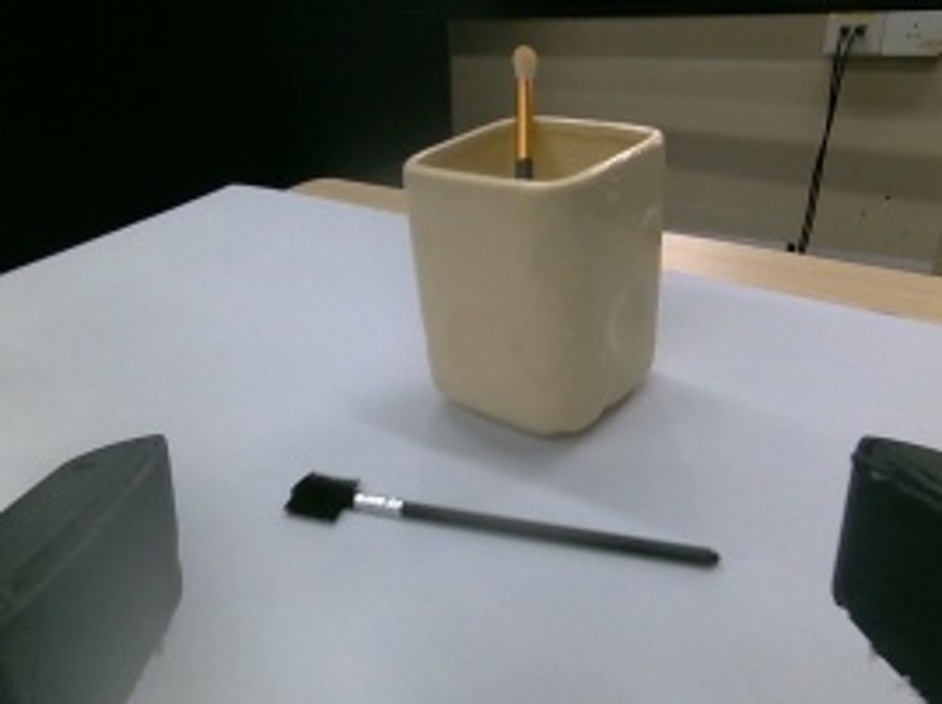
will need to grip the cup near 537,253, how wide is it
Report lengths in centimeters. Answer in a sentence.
To grasp the cup near 537,253, the gripper must open about 10 centimeters.
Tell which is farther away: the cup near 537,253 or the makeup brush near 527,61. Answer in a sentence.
Measured from the camera, the farther of the cup near 537,253 and the makeup brush near 527,61 is the makeup brush.
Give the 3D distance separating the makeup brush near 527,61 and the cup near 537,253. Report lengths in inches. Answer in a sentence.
The actual distance between the makeup brush near 527,61 and the cup near 537,253 is close to 4 inches.
